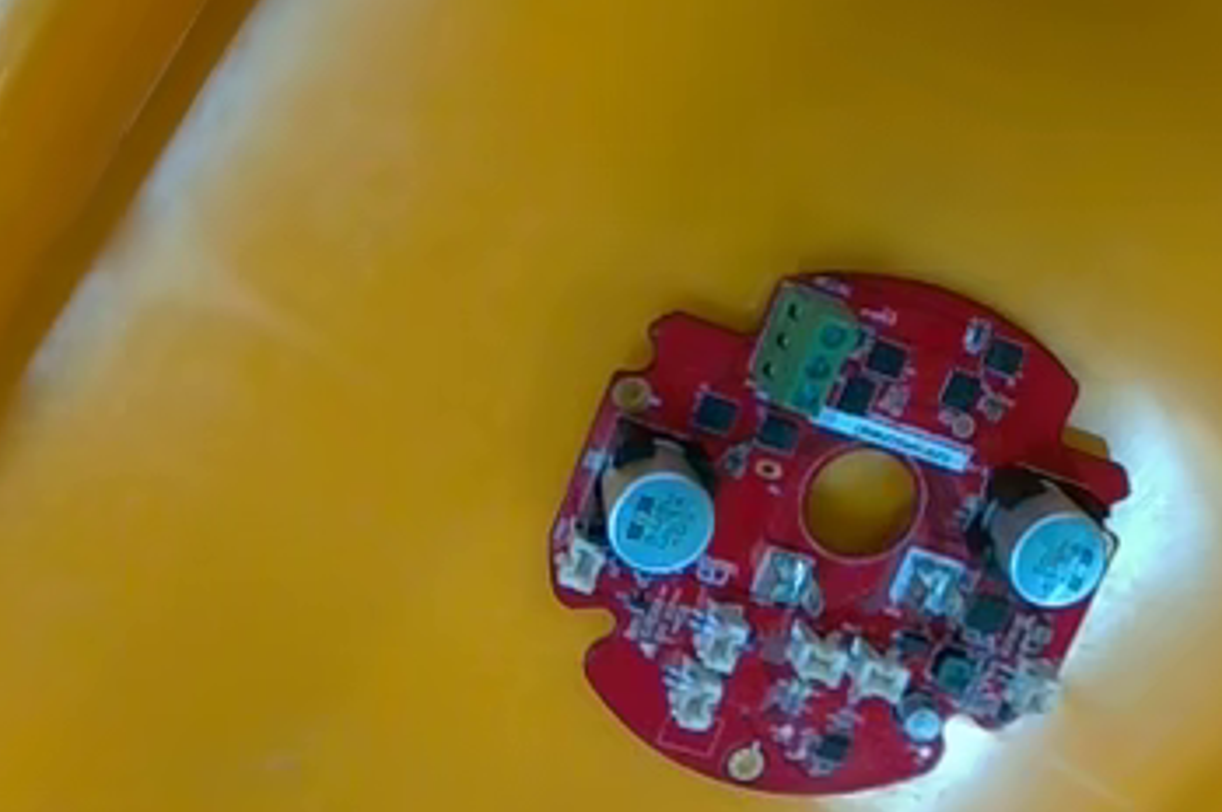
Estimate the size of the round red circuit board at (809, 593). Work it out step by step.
Real span ≈ 9.0 cm
Opposite edges: (734, 782), (931, 288)
Span in the image = √((931 − 734)² + (782 − 288)²) = 532 px
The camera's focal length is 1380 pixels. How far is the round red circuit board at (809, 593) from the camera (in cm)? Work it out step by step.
Distance = focal length × real span / span in the image = 1380 × 9.0 / 532 = 23.3 cm
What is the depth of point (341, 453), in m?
0.22
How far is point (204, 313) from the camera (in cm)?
20.9
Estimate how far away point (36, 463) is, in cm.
21.6
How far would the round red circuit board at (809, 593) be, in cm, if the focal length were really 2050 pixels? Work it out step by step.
Distance = focal length × real span / span in the image = 2050 × 9.0 / 532 = 34.7 cm
